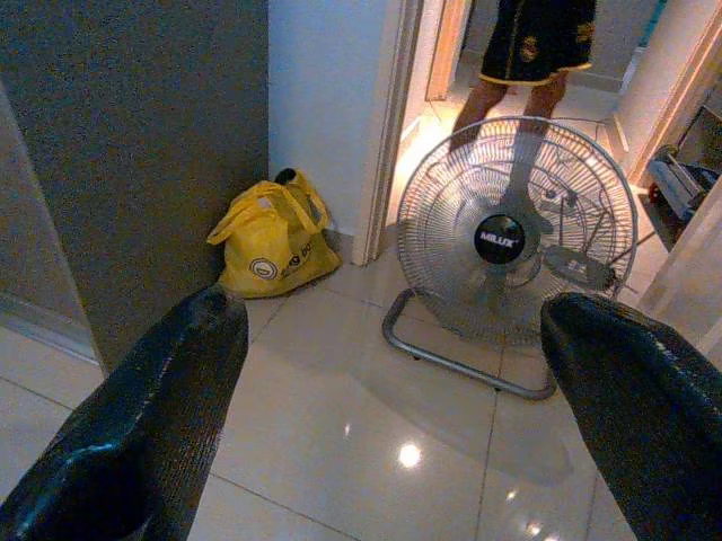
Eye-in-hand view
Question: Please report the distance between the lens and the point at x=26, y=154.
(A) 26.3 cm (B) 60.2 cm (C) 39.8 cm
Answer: B

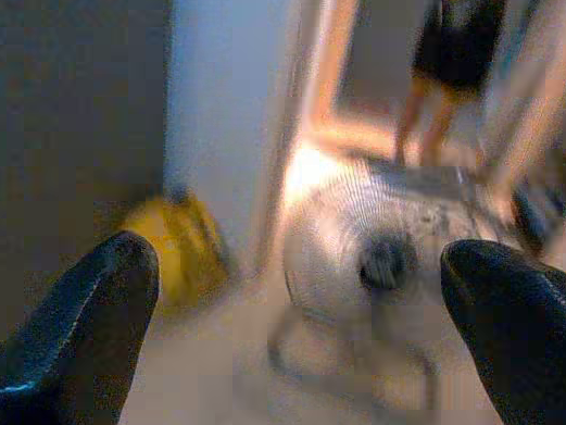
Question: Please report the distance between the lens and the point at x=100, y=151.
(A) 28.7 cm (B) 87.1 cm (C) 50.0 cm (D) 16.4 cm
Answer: B

